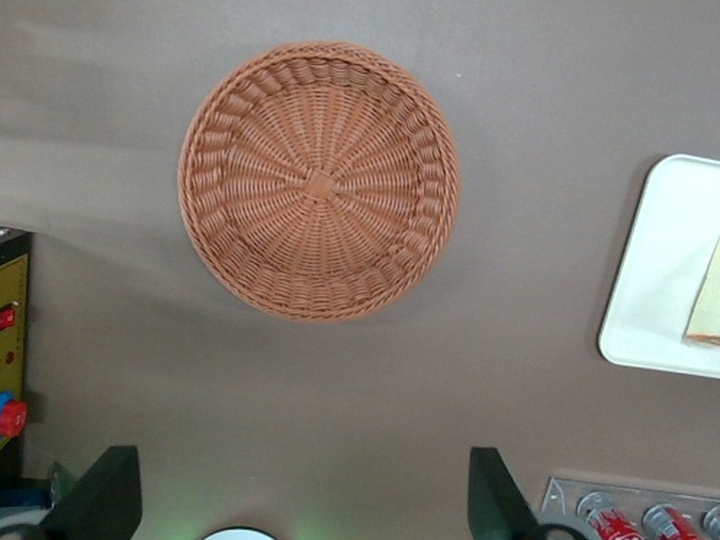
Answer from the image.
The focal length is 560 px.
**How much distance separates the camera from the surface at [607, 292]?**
~0.700 m.

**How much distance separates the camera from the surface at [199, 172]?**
~0.593 m.

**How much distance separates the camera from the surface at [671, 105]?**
~0.645 m.

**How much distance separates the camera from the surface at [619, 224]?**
~0.679 m.

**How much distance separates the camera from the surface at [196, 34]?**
~0.595 m.

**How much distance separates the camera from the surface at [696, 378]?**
~0.740 m.

